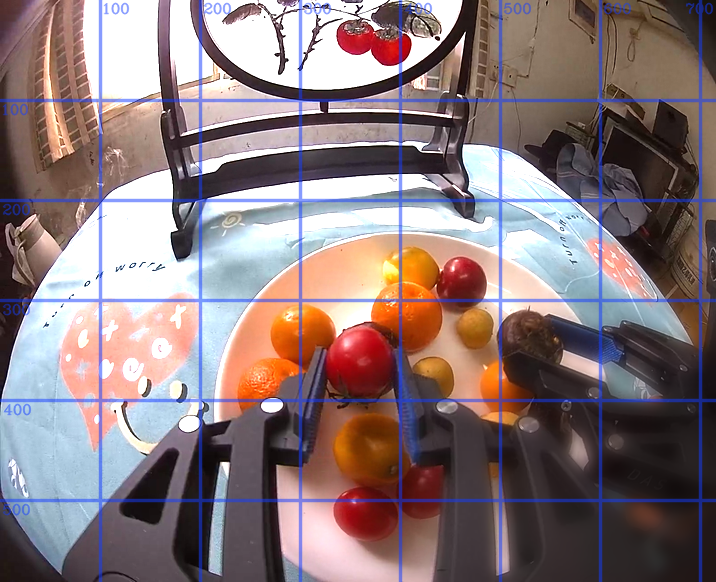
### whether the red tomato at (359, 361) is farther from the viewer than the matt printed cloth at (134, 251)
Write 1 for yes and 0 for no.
0

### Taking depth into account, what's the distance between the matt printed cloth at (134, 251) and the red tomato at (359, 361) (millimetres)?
296 millimetres

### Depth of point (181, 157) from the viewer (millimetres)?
235 millimetres

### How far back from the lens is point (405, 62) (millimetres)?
220 millimetres

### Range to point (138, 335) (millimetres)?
166 millimetres

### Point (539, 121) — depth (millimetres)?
901 millimetres

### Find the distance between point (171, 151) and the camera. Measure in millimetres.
212 millimetres

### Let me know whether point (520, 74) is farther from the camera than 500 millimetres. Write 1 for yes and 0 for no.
1

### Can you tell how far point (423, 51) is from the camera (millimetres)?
209 millimetres

